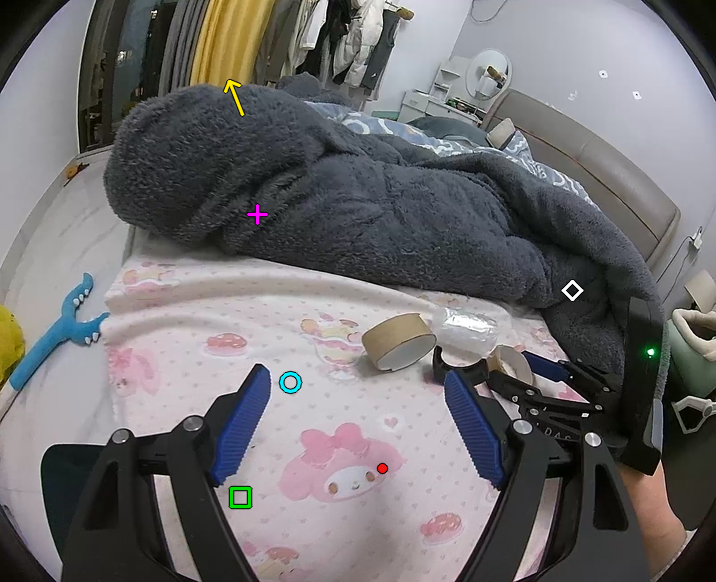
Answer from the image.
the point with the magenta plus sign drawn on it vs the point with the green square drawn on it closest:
the point with the green square drawn on it
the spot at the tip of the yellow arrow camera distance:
1.200m
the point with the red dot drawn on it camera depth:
0.142m
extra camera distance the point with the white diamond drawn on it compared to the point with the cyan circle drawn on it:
0.133m
